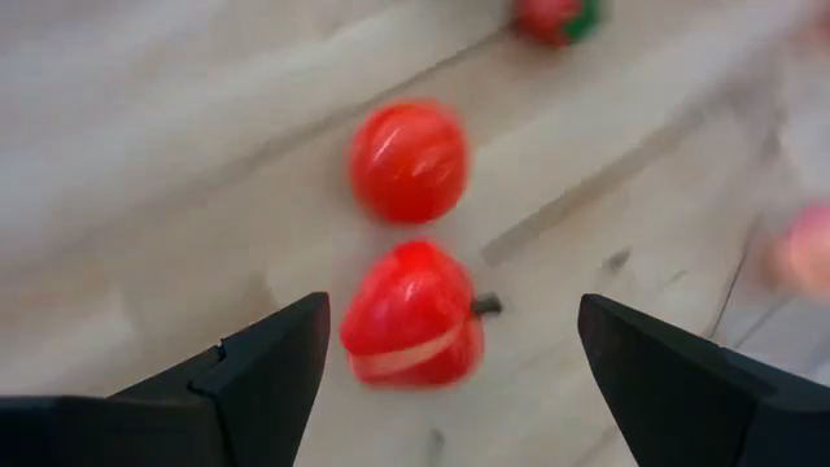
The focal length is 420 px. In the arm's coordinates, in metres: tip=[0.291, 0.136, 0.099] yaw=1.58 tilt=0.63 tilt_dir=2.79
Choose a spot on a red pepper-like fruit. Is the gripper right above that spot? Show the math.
Red pepper-like fruit: pixel (414, 330)
Going straight down, the gripper lands at: (416, 318)
Offset right in the image ≈ -0.001 m
Offset up in the image ≈ -0.005 m
Image right, in the arm's axes = (cos(yaw), sin(yaw)) = (cos(1.58), sin(1.58)) = (-0.009, 1.000)
Image up, in the arm's axes = (-sin(yaw), cos(yaw)) = (-1.000, -0.009)
Move = offset right * image right + offset up * image up = -0.001 * (-0.009, 1.000) + (-0.005) * (-1.000, -0.009) = (0.005, -0.001) m
Target = tip + move = (0.291, 0.136) + (0.005, -0.001) = (0.296, 0.135) m
Length of the move = sqrt(0.005^2 + (-0.001)^2) = 0.005 m
Lined up (within 0.02 m)? 0.005 < 0.02, so yes
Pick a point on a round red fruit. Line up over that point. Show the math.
Round red fruit: pixel (407, 161)
Going straight down, the gripper lands at: (416, 318)
Offset right in the image ≈ -0.003 m
Offset up in the image ≈ 0.061 m
Image right, in the arm's axes = (cos(yaw), sin(yaw)) = (cos(1.58), sin(1.58)) = (-0.009, 1.000)
Image up, in the arm's axes = (-sin(yaw), cos(yaw)) = (-1.000, -0.009)
Move = offset right * image right + offset up * image up = -0.003 * (-0.009, 1.000) + 0.061 * (-1.000, -0.009) = (-0.061, -0.004) m
Target = tip + move = (0.291, 0.136) + (-0.061, -0.004) = (0.230, 0.132) m
Length of the move = sqrt((-0.061)^2 + (-0.004)^2) = 0.061 m
Lined up already (within 0.02 m)? 0.061 >= 0.02, so no
